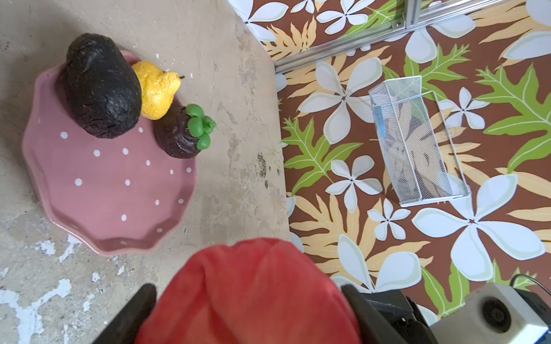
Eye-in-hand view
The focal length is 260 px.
pixel (25, 177) z-depth: 7.1 inches
pixel (515, 120) z-depth: 25.3 inches
pixel (2, 286) z-depth: 6.6 inches
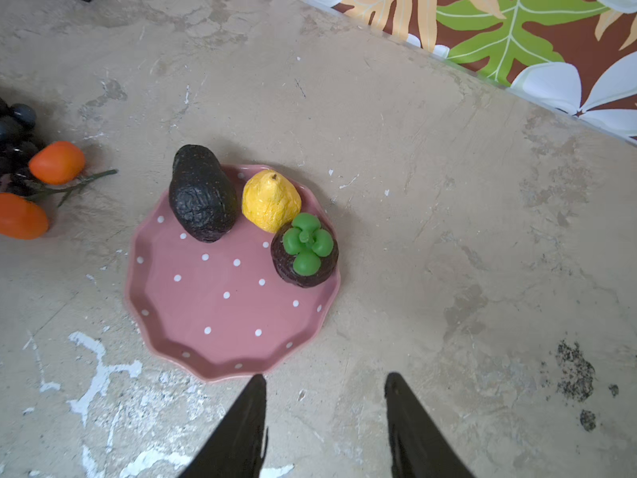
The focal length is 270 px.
pixel (617, 171) z-depth: 14.6 inches
pixel (17, 141) z-depth: 10.4 inches
pixel (586, 365) z-depth: 11.4 inches
